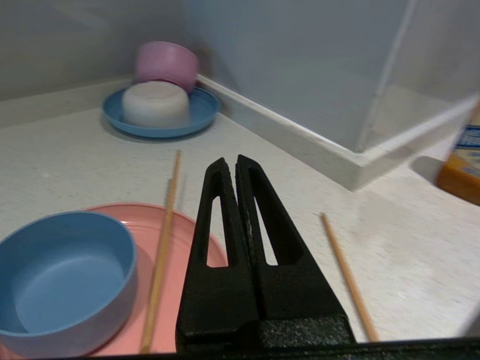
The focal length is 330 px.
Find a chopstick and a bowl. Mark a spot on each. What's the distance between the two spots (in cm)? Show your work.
Chopstick: at (163, 244), depth ~ 30.7 cm
Bowl: at (167, 61), depth ~ 53.6 cm
Offset across the image ~ 26.0 cm
Depth offset = 53.6 - 30.7 = 22.9 cm
Distance = sqrt(offset across the image**2 + depth offset**2) = sqrt(26.0**2 + 22.9**2) = 34.6 cm
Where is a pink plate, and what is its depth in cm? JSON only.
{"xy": [138, 215], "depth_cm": 33.7}
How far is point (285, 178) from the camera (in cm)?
43.5
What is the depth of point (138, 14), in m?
0.594
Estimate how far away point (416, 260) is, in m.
0.324
